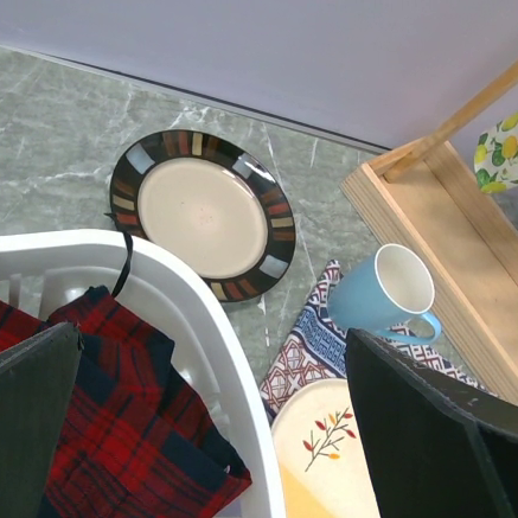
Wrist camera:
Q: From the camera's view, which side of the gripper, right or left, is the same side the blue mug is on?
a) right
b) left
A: a
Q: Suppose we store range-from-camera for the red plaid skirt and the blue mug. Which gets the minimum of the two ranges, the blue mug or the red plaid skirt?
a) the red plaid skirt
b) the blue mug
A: a
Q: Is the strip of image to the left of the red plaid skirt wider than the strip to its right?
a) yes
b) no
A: b
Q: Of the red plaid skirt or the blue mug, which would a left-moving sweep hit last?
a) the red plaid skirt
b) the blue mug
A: a
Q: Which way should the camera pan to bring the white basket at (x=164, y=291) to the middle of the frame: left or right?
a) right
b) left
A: b
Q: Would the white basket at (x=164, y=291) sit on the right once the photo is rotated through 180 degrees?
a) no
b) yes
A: b
